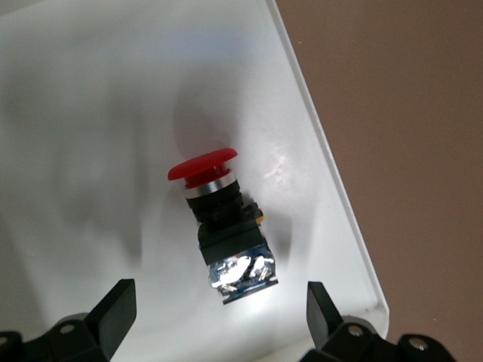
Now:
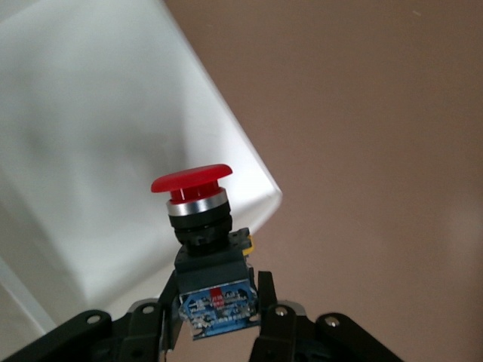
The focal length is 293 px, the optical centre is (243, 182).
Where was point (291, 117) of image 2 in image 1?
[379, 175]
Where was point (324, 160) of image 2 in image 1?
[409, 235]
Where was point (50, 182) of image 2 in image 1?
[64, 242]
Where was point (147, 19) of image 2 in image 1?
[250, 30]
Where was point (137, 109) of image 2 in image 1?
hidden
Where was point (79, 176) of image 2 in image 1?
[106, 240]
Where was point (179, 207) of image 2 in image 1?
moved
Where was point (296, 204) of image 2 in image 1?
hidden
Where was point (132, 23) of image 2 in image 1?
[227, 33]
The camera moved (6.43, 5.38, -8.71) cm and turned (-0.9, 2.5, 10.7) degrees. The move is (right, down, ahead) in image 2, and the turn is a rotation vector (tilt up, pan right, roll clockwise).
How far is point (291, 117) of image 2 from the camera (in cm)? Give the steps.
In image 1: (379, 175)
Lens distortion: small
Without the rotation = (379, 175) rotated by (0.9, -2.5, -10.7) degrees = (360, 147)
Disparity in x = 360 - 291 = 69 px
Pixels from centre = 360 - 243 = 117 px
Depth = (focal length * move right - pixels from centre * move ahead) / disparity = (293 * 6.43 - 117 * (-8.71)) / 69 = (1883.99 - (-1019.07)) / 69 = 2903.06 / 69 = 42.1 cm
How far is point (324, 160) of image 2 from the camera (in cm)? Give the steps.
In image 1: (409, 235)
Lens distortion: small
Without the rotation = (409, 235) rotated by (0.9, -2.5, -10.7) degrees = (399, 199)
Disparity in x = 399 - 324 = 75 px
Pixels from centre = 399 - 243 = 156 px
Depth = (focal length * move right - pixels from centre * move ahead) / disparity = (293 * 6.43 - 156 * (-8.71)) / 75 = (1883.99 - (-1358.76)) / 75 = 3242.75 / 75 = 43.2 cm
